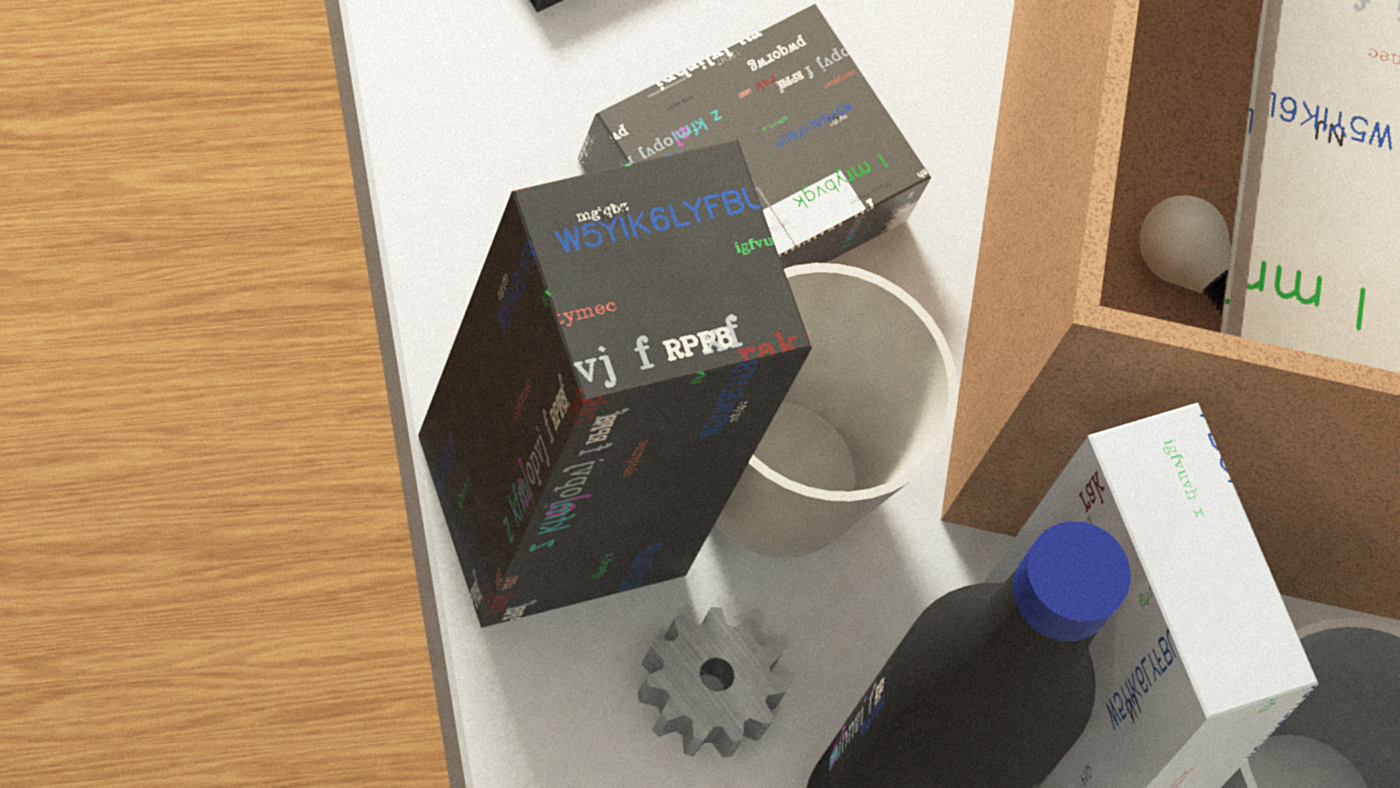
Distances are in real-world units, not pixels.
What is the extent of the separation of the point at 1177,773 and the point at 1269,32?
273mm

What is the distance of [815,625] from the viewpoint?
164.9 cm

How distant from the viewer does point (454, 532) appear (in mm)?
1630

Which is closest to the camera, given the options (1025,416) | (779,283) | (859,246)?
(779,283)

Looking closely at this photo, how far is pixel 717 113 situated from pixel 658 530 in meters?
0.160

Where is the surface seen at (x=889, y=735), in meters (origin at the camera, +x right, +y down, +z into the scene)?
(0.057, 0.103, 1.518)

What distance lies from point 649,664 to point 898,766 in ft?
0.433

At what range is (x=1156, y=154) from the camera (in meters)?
1.736

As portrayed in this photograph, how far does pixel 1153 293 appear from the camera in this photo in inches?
67.55

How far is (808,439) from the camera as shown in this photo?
65.72 inches

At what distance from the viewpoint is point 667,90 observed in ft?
5.482

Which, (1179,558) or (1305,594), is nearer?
(1179,558)

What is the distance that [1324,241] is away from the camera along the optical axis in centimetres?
164.3

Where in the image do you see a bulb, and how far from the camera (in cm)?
[1188,246], 169.4 cm

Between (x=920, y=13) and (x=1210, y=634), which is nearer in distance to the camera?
(x=1210, y=634)

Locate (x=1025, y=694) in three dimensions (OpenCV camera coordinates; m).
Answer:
(0.095, 0.087, 1.466)

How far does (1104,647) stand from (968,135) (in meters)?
0.252

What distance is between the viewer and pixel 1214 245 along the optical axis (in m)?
1.697
